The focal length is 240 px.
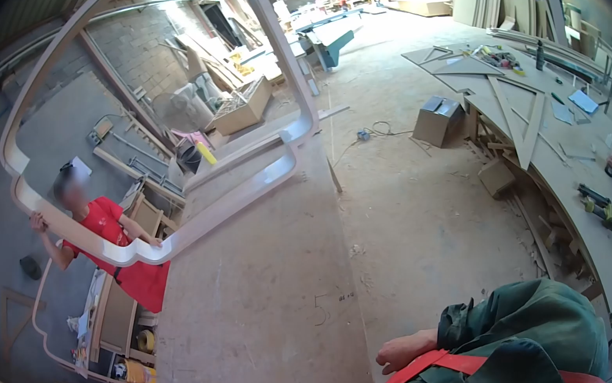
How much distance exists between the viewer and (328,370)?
56.9 cm

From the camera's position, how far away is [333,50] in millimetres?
4017

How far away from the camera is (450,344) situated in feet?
1.058

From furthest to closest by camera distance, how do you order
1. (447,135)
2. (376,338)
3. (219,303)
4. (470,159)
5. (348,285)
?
(447,135), (470,159), (376,338), (219,303), (348,285)

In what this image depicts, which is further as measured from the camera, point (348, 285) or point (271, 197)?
point (271, 197)

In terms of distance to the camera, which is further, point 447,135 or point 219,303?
point 447,135

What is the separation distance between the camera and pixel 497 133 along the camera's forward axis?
5.148 ft

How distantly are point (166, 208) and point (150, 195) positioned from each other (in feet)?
1.356

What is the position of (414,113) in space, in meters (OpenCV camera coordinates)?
(1.205, -0.894, 2.416)

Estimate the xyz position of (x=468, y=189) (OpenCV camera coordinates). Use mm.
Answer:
(1292, -47, 1609)

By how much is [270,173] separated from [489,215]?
61.03 inches

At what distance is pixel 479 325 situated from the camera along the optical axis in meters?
0.299

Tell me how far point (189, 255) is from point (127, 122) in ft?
9.472

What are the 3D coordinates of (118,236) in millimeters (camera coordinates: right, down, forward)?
(-1178, 246, 1151)

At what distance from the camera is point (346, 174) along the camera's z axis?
2.202m

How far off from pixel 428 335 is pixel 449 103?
2.486 m

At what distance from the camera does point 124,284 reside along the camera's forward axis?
3.835 ft

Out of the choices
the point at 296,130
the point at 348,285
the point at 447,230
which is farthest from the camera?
the point at 447,230

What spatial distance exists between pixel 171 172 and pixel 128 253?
96.87 inches

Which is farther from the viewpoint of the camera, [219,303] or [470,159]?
[470,159]

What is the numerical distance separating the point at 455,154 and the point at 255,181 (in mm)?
1775

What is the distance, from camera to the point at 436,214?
5.244ft

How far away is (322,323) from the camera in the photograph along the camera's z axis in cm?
68.4
